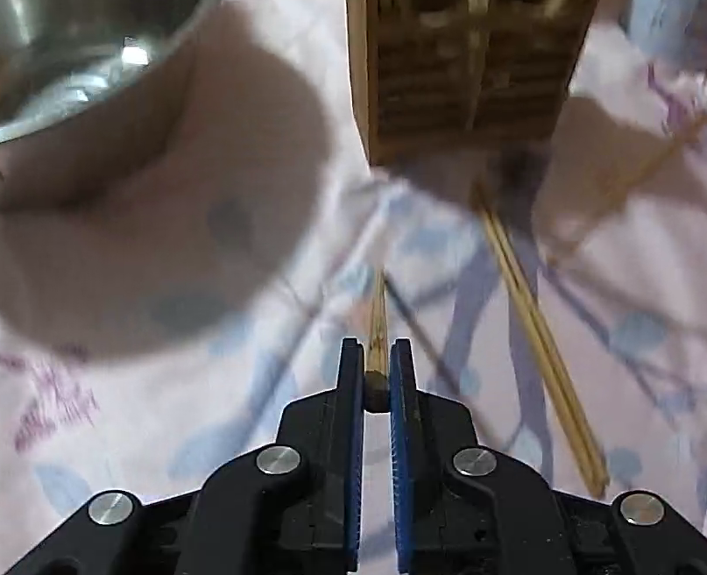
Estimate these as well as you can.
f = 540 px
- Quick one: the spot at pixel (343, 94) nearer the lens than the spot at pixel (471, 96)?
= no
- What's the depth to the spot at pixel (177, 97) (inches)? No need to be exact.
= 14
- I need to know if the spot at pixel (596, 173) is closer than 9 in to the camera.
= no
